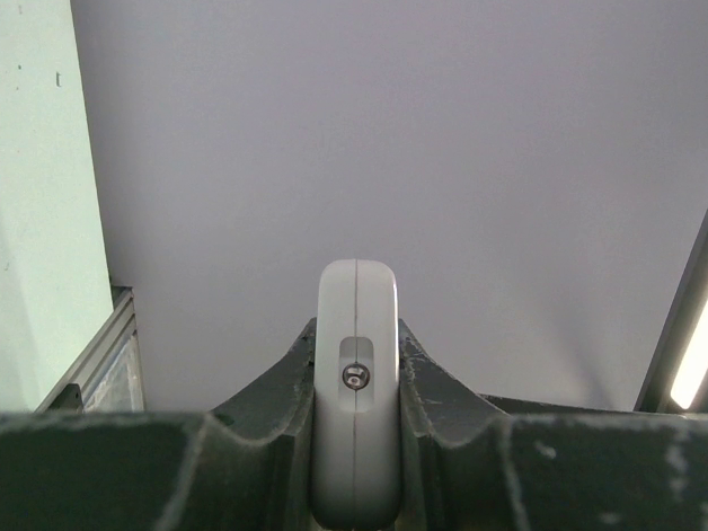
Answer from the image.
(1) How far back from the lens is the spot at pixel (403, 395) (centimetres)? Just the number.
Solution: 9.0
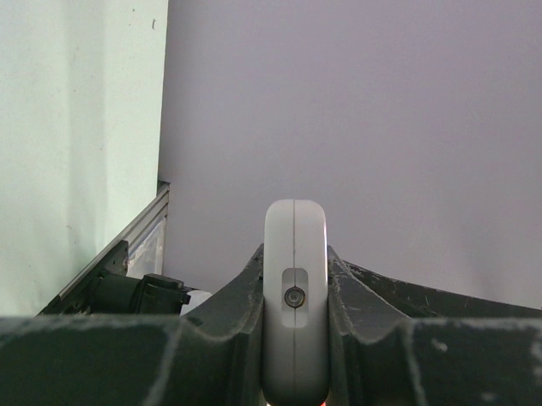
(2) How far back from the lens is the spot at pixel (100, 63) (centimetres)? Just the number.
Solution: 45.7
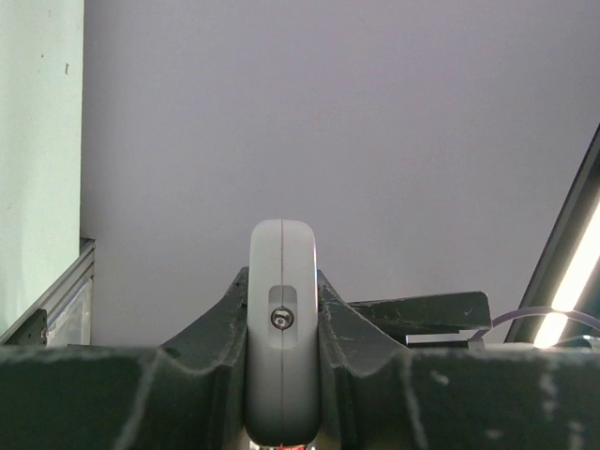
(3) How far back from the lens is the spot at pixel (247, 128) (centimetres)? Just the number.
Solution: 72.2
